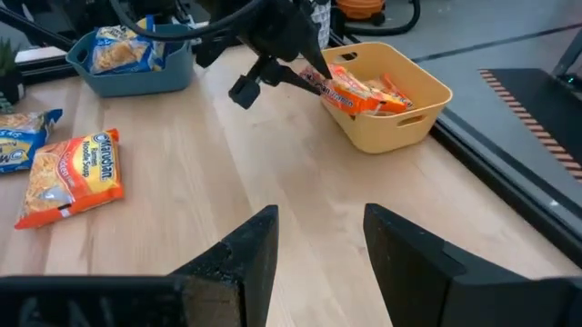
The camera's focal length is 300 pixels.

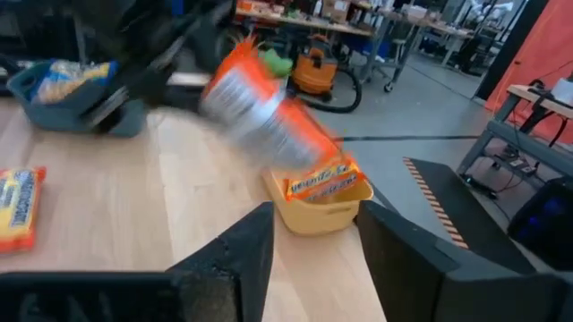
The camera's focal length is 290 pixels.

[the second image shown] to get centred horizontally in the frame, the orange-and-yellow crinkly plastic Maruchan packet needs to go right.
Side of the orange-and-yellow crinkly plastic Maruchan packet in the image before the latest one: left.
